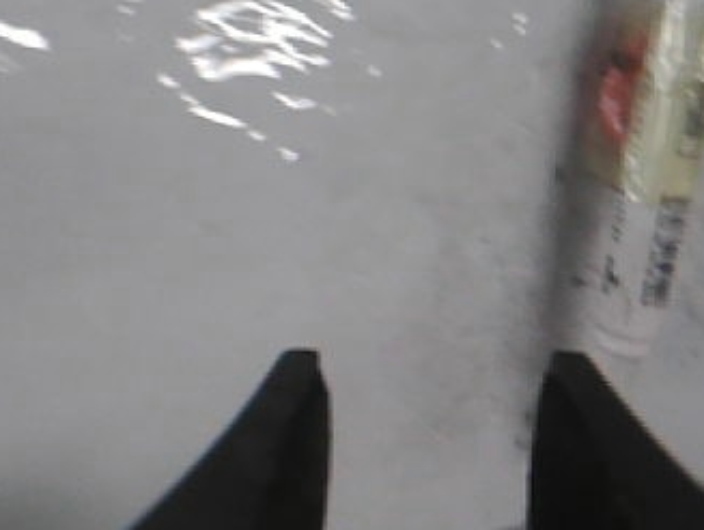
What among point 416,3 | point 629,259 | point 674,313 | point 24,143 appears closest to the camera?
point 24,143

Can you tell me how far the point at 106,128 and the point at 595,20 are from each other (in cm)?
10.4

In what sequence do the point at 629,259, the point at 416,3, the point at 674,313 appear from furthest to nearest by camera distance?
the point at 674,313, the point at 629,259, the point at 416,3

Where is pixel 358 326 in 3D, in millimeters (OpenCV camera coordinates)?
(1, 12, 219)

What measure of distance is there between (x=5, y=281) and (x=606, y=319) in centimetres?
12.7

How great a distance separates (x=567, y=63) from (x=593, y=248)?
44 millimetres

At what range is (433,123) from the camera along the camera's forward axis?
0.21m

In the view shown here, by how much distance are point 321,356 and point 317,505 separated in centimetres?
11.6

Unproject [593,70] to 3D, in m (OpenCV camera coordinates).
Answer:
(0.052, -0.042, 0.224)

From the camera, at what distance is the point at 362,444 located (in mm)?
228

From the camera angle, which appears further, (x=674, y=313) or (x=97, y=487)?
(x=674, y=313)

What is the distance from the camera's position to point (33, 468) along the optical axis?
0.20 meters

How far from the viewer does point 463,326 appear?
230 millimetres

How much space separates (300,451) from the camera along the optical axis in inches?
3.69

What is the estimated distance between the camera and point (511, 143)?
22.1 centimetres

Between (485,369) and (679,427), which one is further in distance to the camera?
(679,427)

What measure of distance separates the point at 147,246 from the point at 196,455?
43 millimetres

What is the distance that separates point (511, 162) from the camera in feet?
0.73

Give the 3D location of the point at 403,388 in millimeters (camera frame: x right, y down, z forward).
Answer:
(11, 26, 228)

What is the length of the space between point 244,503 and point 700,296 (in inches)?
7.65

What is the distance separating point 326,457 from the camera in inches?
4.20

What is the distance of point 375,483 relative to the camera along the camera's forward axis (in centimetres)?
23.2

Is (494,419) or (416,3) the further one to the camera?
(494,419)
